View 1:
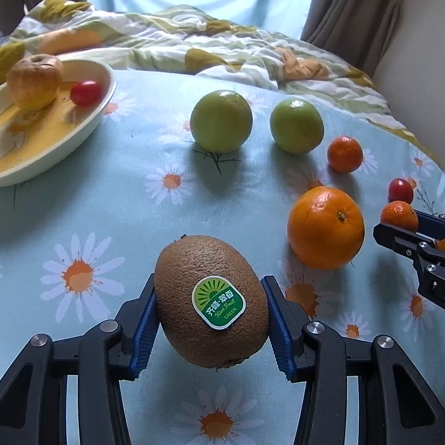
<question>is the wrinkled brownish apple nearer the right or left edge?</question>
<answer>left</answer>
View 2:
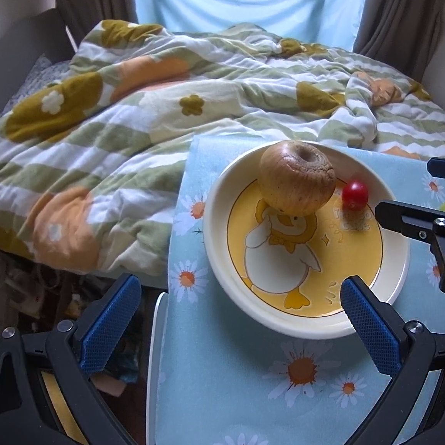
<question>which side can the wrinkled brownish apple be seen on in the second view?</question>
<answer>right</answer>
